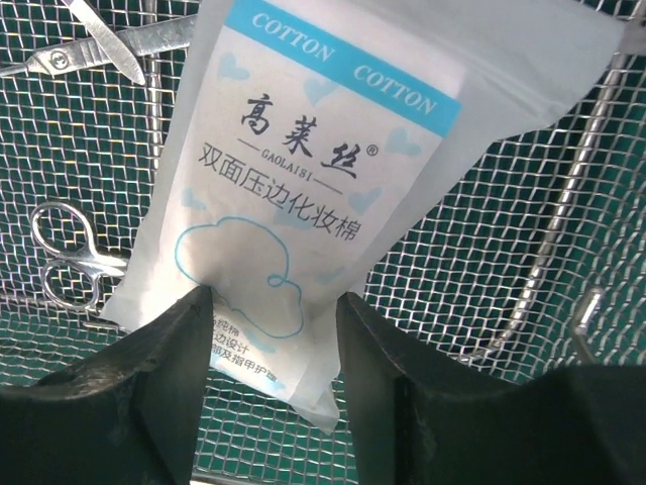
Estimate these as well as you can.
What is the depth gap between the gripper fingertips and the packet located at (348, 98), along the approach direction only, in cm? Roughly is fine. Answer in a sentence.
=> Along the tool axis, the packet located at (348, 98) sits beyond the tool tip by 2 cm.
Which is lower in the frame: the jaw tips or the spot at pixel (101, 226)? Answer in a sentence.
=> In the frame, the jaw tips appear lower than the spot at pixel (101, 226).
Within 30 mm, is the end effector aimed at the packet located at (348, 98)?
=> No
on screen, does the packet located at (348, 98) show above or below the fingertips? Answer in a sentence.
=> The packet located at (348, 98) appears above the fingertips in the picture.
